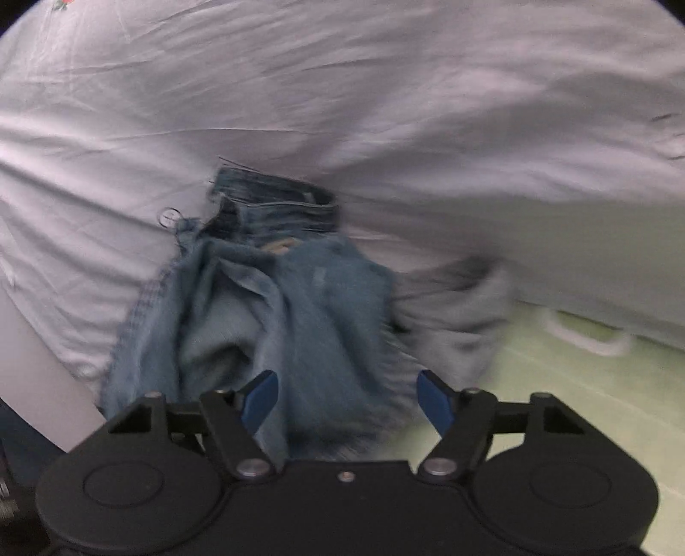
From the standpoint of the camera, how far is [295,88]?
0.856 ft

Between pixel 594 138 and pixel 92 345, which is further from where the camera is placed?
pixel 92 345

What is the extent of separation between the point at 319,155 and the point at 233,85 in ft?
0.42

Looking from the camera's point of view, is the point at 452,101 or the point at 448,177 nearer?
the point at 452,101

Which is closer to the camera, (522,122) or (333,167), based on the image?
(522,122)

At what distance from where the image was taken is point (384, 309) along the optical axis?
0.708 feet

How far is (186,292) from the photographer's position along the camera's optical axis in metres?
0.21

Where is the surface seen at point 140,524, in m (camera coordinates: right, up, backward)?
(-0.035, -0.037, -0.033)

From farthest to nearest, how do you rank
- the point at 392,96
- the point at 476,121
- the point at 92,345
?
the point at 92,345 → the point at 392,96 → the point at 476,121

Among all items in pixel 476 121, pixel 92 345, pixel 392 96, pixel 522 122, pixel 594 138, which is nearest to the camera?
pixel 594 138

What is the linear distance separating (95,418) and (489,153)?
643 mm

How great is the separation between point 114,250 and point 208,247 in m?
0.18

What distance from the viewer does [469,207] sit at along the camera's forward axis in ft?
0.81

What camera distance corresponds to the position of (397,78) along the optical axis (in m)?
0.21

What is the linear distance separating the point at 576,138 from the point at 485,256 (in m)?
0.14

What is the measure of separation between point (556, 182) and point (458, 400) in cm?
17.6

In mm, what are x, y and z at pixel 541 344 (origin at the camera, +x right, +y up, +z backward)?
(165, -40, -236)

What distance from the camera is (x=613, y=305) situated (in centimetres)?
20.1

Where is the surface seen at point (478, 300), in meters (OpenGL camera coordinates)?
(0.105, -0.002, -0.244)

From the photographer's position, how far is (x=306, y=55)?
23.0 cm

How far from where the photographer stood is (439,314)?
0.24 metres

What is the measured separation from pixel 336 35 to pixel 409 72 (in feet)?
0.25

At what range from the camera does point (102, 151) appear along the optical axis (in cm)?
25.1
